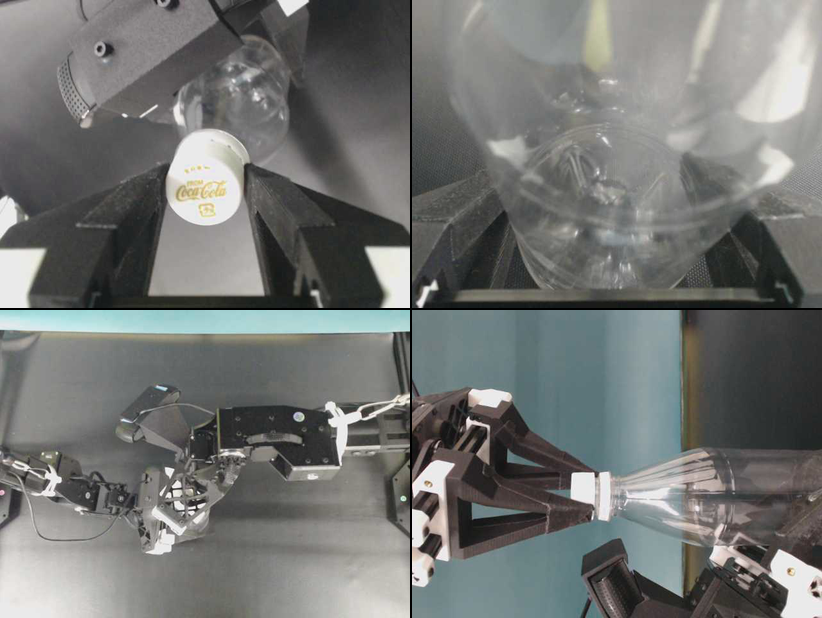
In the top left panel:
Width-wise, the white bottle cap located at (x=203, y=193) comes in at 3.1 cm.
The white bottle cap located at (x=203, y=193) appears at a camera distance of 17.0 cm.
